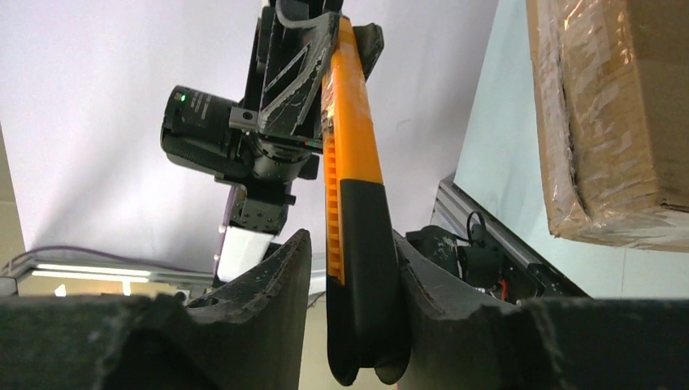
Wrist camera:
<question>If I'm looking through this camera, how far away is pixel (504, 103)? A rough figure will do.</question>
<answer>Its depth is about 58 centimeters.</answer>
<question>Find the distance between pixel (464, 148) and the camera. A rough figure will do.</question>
<answer>It's roughly 71 centimeters from the lens.</answer>
<question>What's the depth of pixel (564, 169) in this frame? A rough figure will do.</question>
<answer>I'd estimate 18 centimeters.</answer>
<question>In this picture, how far from the camera is pixel (122, 134)? A rough figure will do.</question>
<answer>It's 71 centimeters away.</answer>
